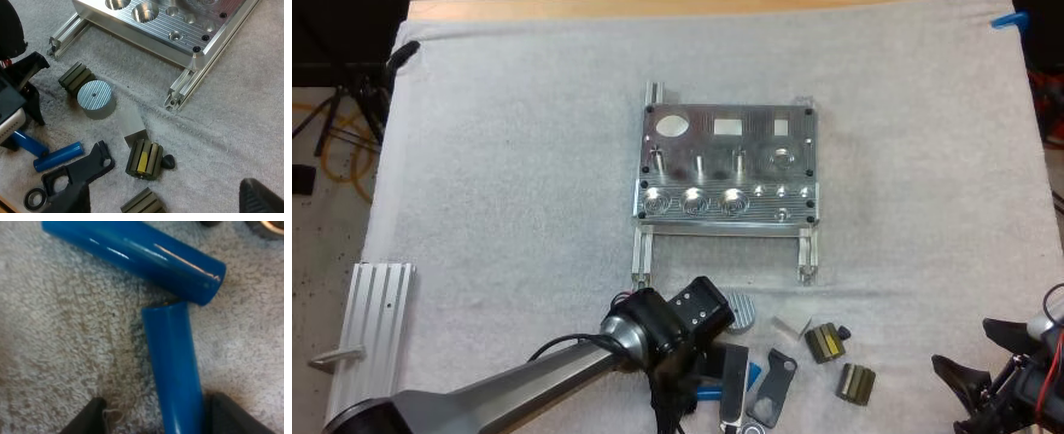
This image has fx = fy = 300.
Question: Kindly provide the distance between the surface at x=259, y=178 and the bracket located at x=78, y=172. (Unit: cm)
Answer: 22.6 cm

Question: the depth at the surface at x=275, y=126 (cm)?
Answer: 39.3 cm

Question: What's the distance to the surface at x=126, y=58 from the camera position (cm)?
Answer: 48.1 cm

Question: What's the distance to the surface at x=13, y=144 from the camera position (cm)?
Answer: 41.9 cm

Question: Report the depth value at the surface at x=29, y=139. (Unit: cm)
Answer: 40.9 cm

Question: How far back from the lens is the bracket located at x=78, y=172 (cm)?
Answer: 38.8 cm

Question: What's the distance from my viewpoint to the surface at x=259, y=178 (cm)?
Answer: 36.5 cm

Question: What is the true 3D distance from the surface at x=126, y=58 to the surface at x=275, y=126 (cm)?
Answer: 24.0 cm

